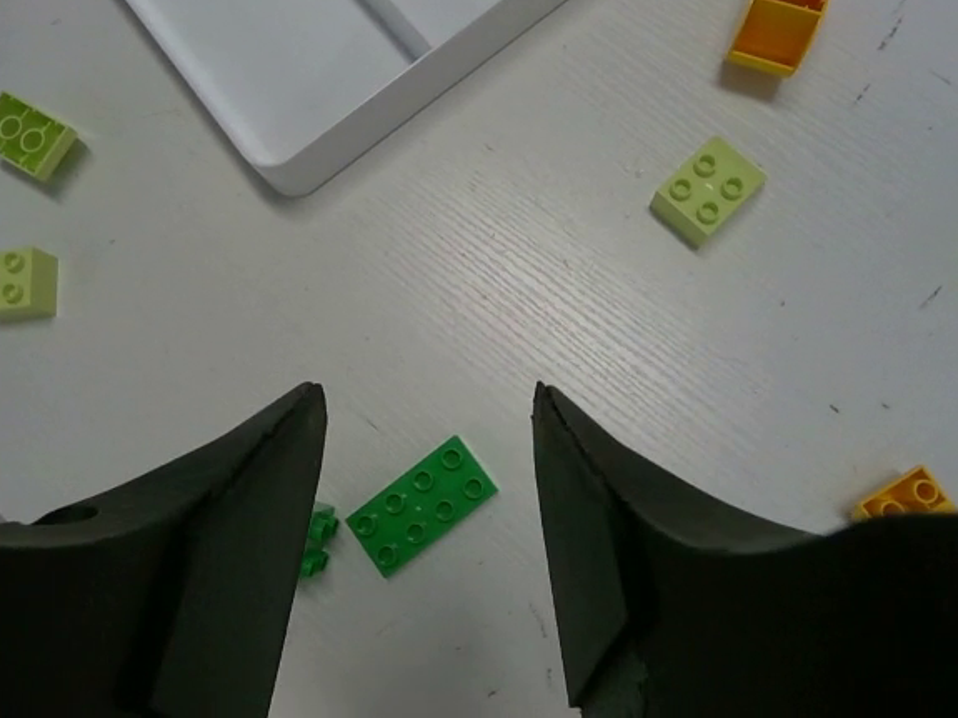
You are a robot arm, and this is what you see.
Which way would a fan aimed from the small green brick located at (712, 185) at the small dark green lego located at (415, 510) push the air, left or right as seen by the camera?
A) left B) right
-> A)
If the small green brick located at (712, 185) were packed so it is in the same image column as the small dark green lego located at (415, 510), would that mean pushing it left?
A) no B) yes
-> B)
Which side of the photo, bottom or top, should a crop start from so that the small dark green lego located at (415, 510) disappears before the small green brick located at (712, 185)?
A) bottom B) top
-> A)
